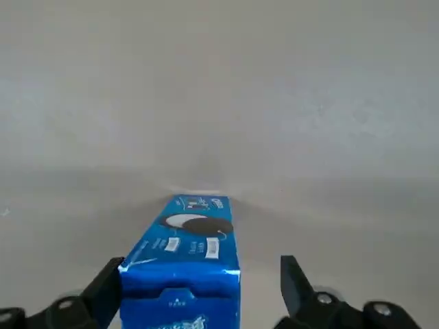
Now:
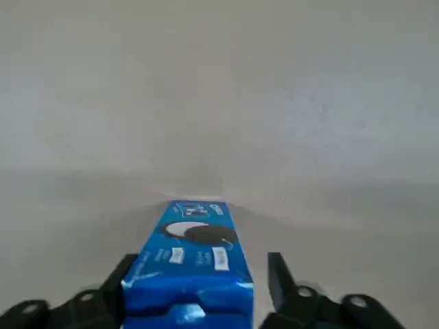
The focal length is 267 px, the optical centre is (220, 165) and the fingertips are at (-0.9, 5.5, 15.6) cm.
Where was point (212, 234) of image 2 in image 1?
[209, 225]
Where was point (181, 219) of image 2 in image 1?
[182, 212]
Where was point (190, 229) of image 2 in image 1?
[188, 221]
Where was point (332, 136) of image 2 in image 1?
[333, 133]
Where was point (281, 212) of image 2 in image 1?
[282, 207]
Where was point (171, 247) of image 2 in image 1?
[168, 237]
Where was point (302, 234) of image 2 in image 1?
[302, 229]
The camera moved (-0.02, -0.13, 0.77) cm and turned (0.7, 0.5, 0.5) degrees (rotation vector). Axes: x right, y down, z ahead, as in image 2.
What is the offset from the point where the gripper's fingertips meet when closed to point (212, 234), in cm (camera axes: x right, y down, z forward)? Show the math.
In image 1: (209, 225)
Lens distortion: small
Without the rotation = (209, 225) rotated by (-0.7, -0.5, -0.5) degrees = (207, 229)
Shift in x = 207 − 212 = -5 px, too small to triangulate
Depth by eye ≈ 19.2 cm
Right of the camera = (x − centre x) × depth ÷ focal length = (212 − 220) × 19.2 ÷ 267 = -0.6 cm
Down from the camera = (y − centre y) × depth ÷ focal length = (234 − 165) × 19.2 ÷ 267 = 5.0 cm
From the fingertips = (right, down, depth) − fingertips = (-0.6, 5.0, 19.2) − (-0.9, 5.5, 15.6) = (0.3, -0.5, 3.6) cm
Between the fingers? no
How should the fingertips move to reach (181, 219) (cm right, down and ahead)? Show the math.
In image 1: (182, 212)
Lens distortion: small
Without the rotation = (182, 212) rotated by (-0.7, -0.5, -0.5) degrees = (180, 216)
Shift in y = 216 − 219 = -3 px, too small to triangulate
Depth by eye ≈ 22.1 cm
Right of the camera = (x − centre x) × depth ÷ focal length = (181 − 220) × 22.1 ÷ 267 = -3.2 cm
Down from the camera = (y − centre y) × depth ÷ focal length = (219 − 165) × 22.1 ÷ 267 = 4.5 cm
From the fingertips = (right, down, depth) − fingertips = (-3.2, 4.5, 22.1) − (-0.9, 5.5, 15.6) = (-2.3, -1.0, 6.5) cm
Between the fingers? no
